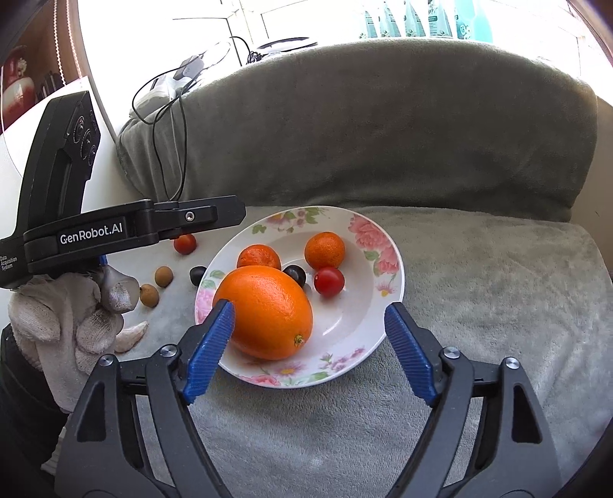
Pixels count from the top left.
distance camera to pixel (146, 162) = 37 centimeters
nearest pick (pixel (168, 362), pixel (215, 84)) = pixel (168, 362)
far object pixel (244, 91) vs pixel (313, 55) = pixel (244, 91)
